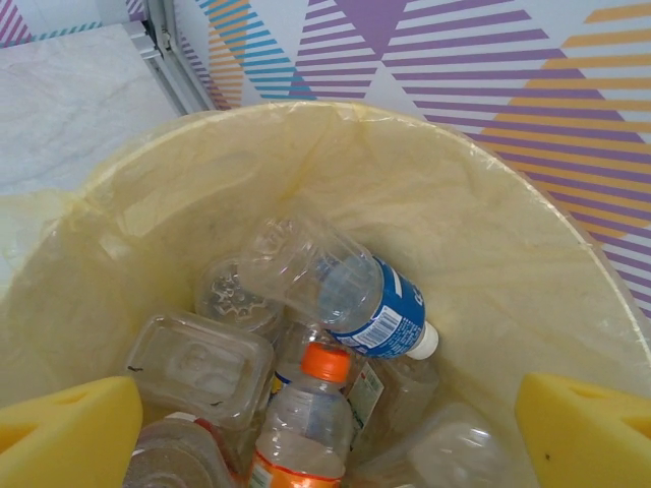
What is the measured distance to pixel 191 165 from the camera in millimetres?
182

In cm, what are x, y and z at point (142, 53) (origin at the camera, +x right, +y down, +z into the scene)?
(-24.5, -26.5, 54.5)

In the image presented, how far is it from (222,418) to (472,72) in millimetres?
237

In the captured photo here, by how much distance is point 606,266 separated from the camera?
18.5 cm

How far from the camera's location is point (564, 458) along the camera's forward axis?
0.251 ft

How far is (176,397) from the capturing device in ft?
0.714

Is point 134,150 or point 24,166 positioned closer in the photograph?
point 134,150

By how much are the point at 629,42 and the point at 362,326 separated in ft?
0.597

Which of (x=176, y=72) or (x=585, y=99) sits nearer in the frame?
(x=585, y=99)

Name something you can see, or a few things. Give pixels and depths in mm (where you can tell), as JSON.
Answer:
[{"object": "orange-capped bottle", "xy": [305, 407]}, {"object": "clear rectangular container", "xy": [198, 371]}, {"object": "blue-label bottle", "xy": [371, 300], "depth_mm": 239}, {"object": "metal frame post", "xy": [173, 51], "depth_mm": 578}, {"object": "bin", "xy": [336, 117], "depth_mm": 190}]

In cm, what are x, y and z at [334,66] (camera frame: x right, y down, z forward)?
(1.1, -14.5, 32.3)

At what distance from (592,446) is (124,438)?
0.302ft

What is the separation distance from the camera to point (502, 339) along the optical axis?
0.248m

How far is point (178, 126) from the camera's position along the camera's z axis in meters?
0.162

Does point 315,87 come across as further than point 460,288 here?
Yes

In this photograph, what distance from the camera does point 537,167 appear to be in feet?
0.700

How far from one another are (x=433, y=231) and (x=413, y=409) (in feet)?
0.492

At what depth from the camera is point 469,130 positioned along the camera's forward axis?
0.240 meters
